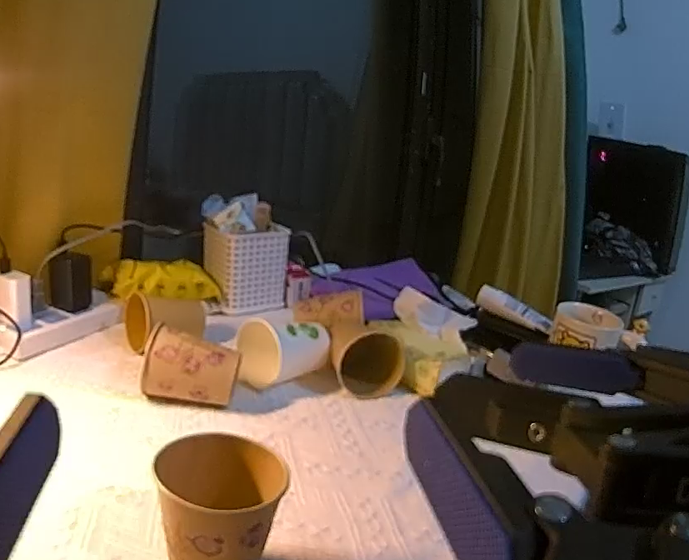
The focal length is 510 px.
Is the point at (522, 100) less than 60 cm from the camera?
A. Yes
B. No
B.
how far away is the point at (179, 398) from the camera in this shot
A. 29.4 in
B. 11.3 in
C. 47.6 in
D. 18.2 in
D.
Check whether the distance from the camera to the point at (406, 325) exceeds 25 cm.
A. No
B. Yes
B.
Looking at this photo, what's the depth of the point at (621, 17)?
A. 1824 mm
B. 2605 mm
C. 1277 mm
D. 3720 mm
A.
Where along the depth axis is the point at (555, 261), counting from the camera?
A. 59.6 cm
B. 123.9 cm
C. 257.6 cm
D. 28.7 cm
B.
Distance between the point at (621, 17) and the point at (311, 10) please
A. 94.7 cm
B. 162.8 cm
B.
